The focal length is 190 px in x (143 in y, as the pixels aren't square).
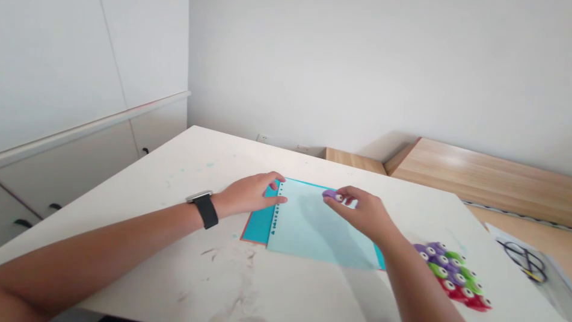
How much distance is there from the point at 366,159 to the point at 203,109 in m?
1.14

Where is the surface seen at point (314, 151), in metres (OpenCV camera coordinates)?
(0.194, -0.084, 1.283)

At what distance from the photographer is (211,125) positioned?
46.07 inches

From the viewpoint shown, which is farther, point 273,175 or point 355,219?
point 273,175

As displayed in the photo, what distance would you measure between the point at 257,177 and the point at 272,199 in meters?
0.07

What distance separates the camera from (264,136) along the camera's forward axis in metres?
1.22

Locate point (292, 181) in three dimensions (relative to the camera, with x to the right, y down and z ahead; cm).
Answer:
(1.8, 7.0, 53.6)

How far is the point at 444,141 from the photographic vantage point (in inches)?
40.47

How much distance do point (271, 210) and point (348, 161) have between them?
87.3 centimetres

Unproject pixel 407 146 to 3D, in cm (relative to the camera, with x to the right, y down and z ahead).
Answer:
(74.2, -11.8, 112.6)

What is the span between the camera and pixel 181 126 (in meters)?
1.06

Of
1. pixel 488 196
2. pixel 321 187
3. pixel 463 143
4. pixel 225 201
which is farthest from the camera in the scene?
pixel 488 196

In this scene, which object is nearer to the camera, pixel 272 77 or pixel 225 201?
pixel 225 201

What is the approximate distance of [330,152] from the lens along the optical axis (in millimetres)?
1235

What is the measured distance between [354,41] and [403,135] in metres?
0.74

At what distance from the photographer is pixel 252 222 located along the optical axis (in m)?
0.42

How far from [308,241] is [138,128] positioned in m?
0.85

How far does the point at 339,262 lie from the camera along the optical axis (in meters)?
0.41

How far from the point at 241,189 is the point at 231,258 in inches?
5.88

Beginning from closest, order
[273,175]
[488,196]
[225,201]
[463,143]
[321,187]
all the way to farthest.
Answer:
[225,201], [273,175], [321,187], [463,143], [488,196]

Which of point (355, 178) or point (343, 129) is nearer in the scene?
point (355, 178)

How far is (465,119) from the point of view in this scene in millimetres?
963

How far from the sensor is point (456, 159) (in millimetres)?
1101
